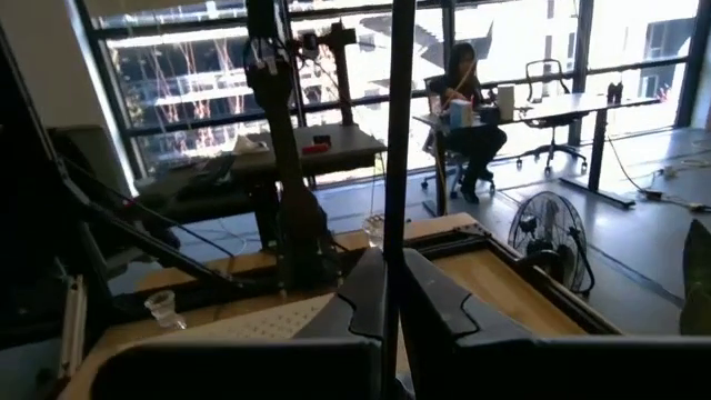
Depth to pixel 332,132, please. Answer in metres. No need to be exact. 1.41 metres
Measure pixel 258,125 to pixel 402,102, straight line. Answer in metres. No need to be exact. 3.64 metres
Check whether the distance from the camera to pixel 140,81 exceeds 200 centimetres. Yes
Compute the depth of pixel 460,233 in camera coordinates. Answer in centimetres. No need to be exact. 80 centimetres
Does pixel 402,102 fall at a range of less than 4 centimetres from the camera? No
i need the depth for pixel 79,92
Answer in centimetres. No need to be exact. 280 centimetres
